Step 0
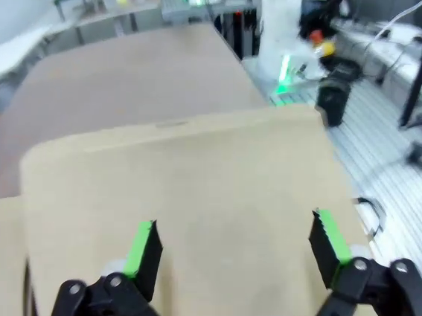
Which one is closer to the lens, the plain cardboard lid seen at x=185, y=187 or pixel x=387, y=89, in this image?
That's the plain cardboard lid seen at x=185, y=187.
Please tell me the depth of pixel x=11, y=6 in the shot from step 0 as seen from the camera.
Roughly 1.872 meters.
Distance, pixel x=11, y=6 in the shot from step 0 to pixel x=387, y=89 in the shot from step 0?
Estimated: 3.138 meters.
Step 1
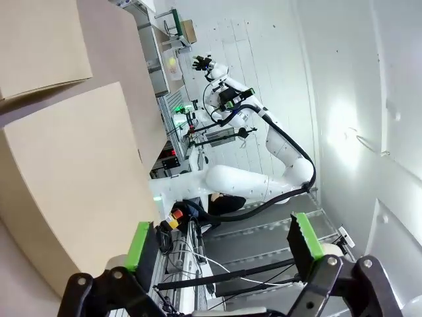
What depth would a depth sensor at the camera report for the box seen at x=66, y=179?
Maybe 0.233 meters.
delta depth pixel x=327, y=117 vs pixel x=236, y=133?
About 0.479 meters.
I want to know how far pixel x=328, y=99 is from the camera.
Its depth is about 2.750 meters.
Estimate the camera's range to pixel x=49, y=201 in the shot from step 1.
Somewhere near 0.199 meters.
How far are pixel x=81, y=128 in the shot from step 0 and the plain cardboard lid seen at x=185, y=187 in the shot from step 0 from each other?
roughly 0.333 meters
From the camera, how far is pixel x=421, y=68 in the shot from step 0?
Its depth is about 0.364 meters.
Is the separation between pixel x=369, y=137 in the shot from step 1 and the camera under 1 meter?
No
